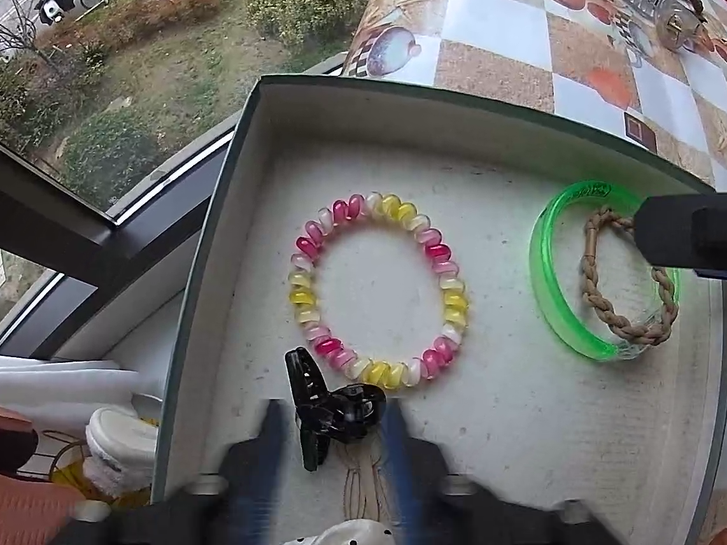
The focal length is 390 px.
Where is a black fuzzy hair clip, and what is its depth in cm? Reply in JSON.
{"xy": [346, 413], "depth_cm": 12.7}
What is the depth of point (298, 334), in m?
0.147
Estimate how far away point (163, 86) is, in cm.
128.3
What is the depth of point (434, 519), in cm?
7.2
